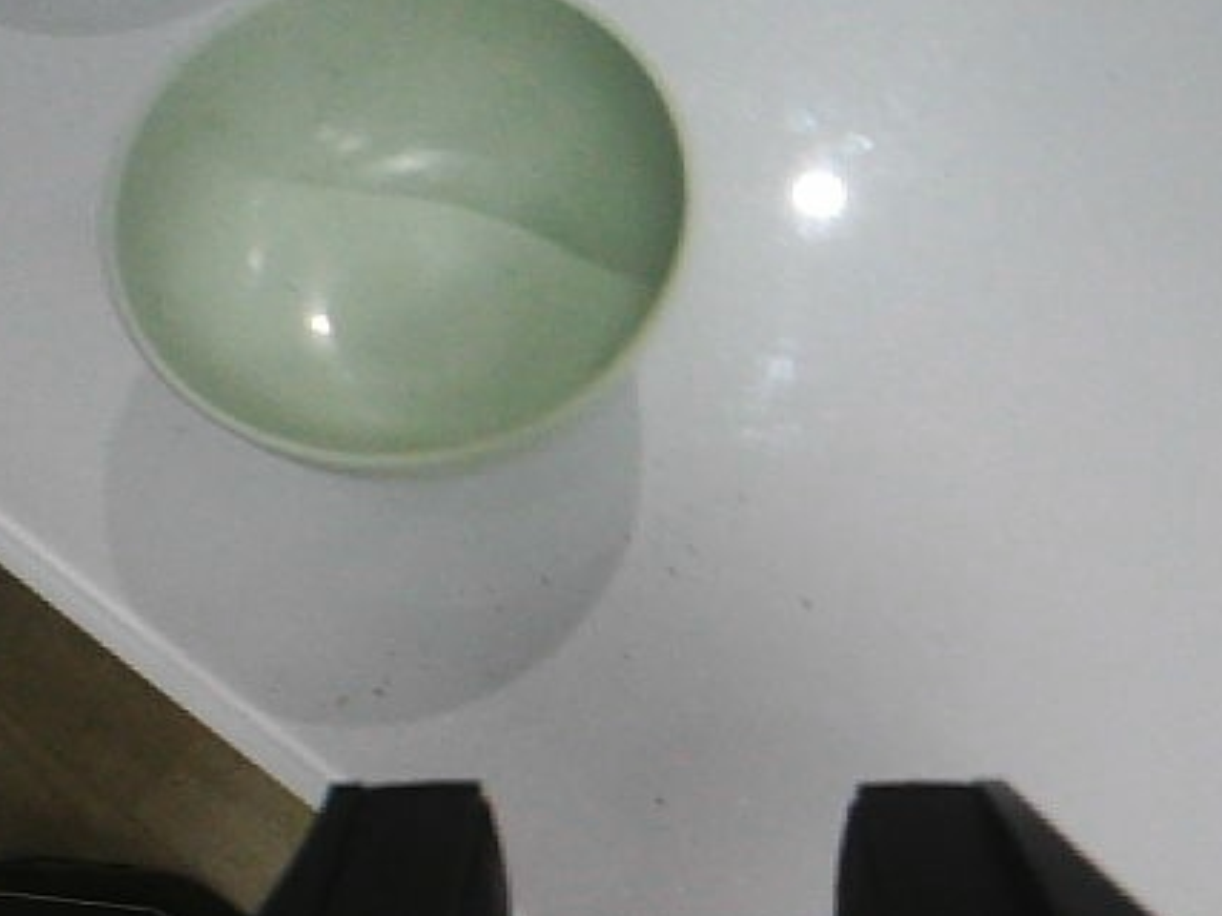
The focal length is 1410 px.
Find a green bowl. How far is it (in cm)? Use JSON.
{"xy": [396, 216], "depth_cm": 37.3}
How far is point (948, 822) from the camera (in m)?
0.104
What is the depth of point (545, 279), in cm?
36.9
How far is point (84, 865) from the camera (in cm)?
105.7
